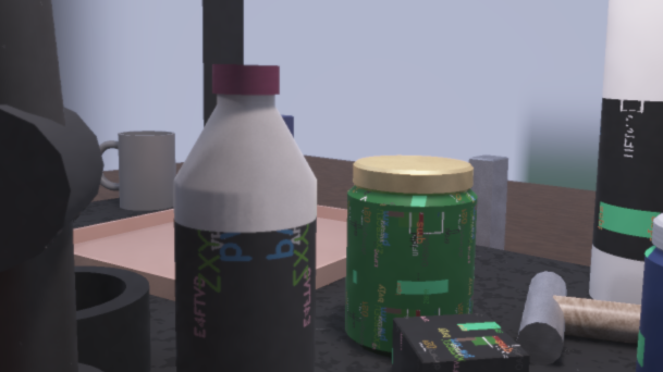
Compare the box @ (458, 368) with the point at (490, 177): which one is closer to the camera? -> the box @ (458, 368)
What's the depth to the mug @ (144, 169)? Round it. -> roughly 83 centimetres
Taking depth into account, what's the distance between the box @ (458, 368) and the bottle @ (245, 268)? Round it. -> roughly 12 centimetres
